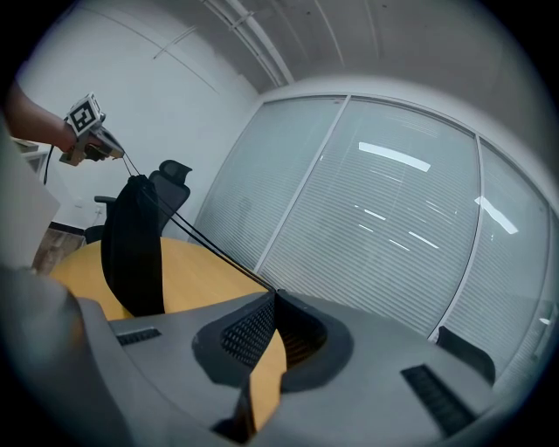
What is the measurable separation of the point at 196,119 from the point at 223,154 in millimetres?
499

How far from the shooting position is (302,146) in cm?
90.4

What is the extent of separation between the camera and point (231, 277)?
648 millimetres

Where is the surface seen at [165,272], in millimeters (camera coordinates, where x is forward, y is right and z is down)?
(397, -435, 180)

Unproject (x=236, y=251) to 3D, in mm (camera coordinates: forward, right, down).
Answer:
(1015, -342, 200)

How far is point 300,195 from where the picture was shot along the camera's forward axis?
831mm

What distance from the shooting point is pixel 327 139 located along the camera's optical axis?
2.650 ft

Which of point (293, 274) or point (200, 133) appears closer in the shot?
point (293, 274)

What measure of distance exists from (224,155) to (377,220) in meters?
1.610

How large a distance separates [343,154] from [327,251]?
61.5 cm

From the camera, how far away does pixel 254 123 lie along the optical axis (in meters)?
1.295

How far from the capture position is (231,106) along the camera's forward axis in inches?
46.63

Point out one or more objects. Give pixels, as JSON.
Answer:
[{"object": "black bag", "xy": [133, 253]}]

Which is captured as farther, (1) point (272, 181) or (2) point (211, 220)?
(2) point (211, 220)

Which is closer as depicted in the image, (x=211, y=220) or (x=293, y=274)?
(x=293, y=274)

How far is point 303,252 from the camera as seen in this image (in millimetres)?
748

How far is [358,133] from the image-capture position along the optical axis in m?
0.701

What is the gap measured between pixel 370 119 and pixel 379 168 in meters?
0.436
